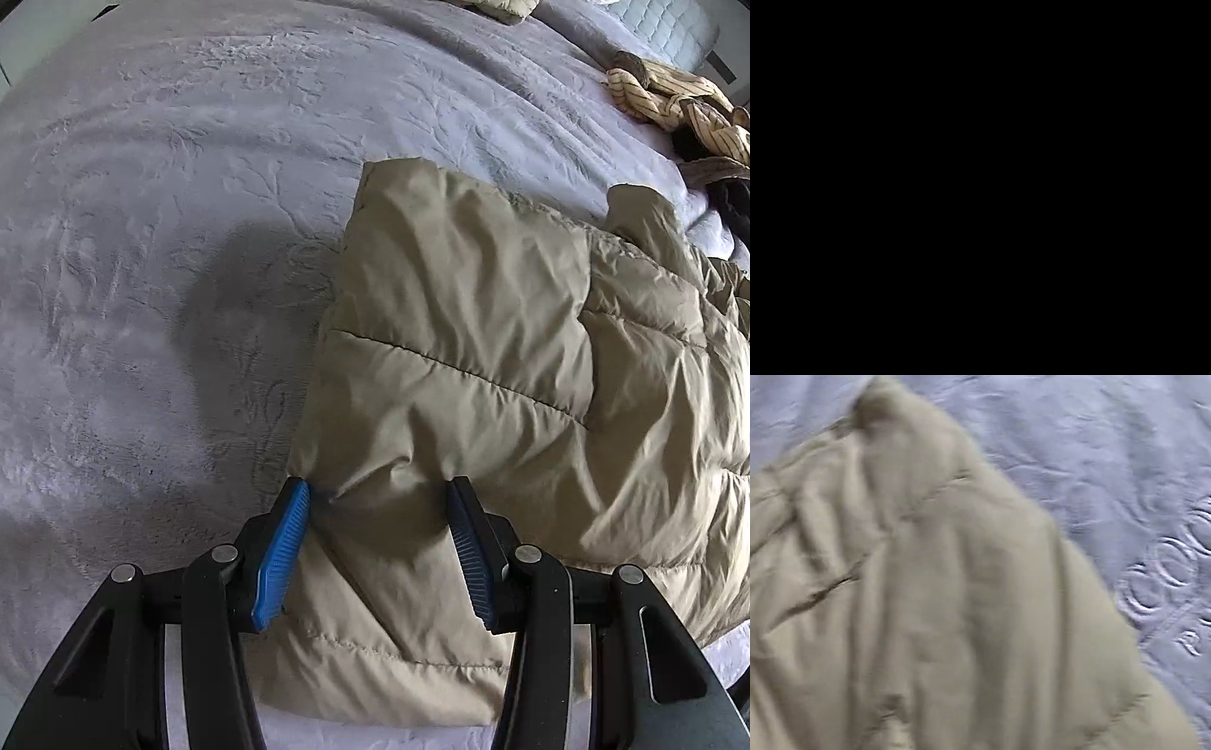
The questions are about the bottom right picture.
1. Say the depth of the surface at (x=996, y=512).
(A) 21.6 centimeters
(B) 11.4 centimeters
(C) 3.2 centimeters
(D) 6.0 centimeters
A
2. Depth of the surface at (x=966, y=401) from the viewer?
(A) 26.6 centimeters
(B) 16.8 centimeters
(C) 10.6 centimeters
A
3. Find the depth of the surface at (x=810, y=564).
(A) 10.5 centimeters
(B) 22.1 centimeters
B
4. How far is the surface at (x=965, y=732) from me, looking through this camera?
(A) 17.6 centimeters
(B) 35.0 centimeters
A
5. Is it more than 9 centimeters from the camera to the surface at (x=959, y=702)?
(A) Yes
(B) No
A
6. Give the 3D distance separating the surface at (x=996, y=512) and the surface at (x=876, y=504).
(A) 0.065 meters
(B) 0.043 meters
A
